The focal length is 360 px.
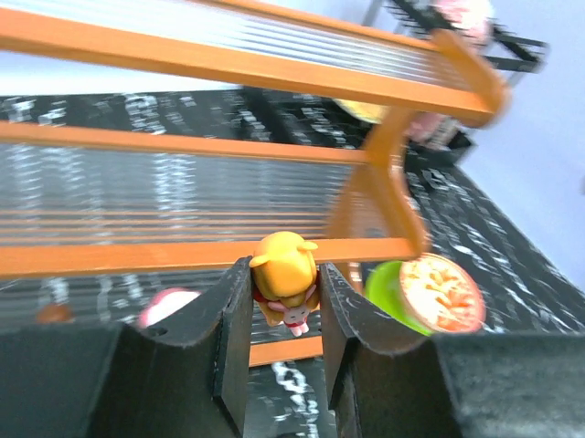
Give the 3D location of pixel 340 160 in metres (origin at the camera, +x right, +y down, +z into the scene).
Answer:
(0.052, -0.069, 0.396)

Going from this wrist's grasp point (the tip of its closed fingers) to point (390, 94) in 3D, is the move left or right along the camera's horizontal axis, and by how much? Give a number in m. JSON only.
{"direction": "right", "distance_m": 0.065}

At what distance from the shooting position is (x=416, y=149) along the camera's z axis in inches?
28.96

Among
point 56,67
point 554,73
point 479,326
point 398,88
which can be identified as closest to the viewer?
point 398,88

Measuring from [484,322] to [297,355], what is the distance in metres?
0.311

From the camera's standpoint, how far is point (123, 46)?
0.565ft

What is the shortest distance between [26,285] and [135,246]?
0.200m

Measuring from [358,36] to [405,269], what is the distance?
0.294 metres

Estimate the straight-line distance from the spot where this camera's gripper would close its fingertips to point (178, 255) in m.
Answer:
0.139

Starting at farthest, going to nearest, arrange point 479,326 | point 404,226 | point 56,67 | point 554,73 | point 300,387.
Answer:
point 554,73 → point 56,67 → point 479,326 → point 300,387 → point 404,226

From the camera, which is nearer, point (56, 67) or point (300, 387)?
point (300, 387)

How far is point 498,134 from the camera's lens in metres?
0.740

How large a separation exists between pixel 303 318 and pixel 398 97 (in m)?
0.164

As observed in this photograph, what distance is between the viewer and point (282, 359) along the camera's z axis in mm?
374

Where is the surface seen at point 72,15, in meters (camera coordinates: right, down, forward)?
(-0.112, -0.104, 0.178)

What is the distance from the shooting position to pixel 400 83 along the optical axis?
0.789ft

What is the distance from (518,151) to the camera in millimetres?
716

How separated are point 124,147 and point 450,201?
58.7 centimetres

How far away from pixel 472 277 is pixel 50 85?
0.730m

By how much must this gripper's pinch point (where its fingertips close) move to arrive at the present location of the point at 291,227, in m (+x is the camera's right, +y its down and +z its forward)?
(-0.001, -0.014, 0.193)

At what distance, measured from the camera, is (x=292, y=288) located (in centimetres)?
12.4

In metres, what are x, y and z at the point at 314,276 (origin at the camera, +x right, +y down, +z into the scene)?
(0.008, 0.020, 0.128)

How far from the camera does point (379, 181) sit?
1.274 feet

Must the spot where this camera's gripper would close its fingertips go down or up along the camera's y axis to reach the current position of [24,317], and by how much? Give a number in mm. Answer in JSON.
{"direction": "down", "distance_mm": 74}

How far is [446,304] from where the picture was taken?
487 millimetres

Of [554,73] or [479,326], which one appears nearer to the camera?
[479,326]

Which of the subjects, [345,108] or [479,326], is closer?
[479,326]
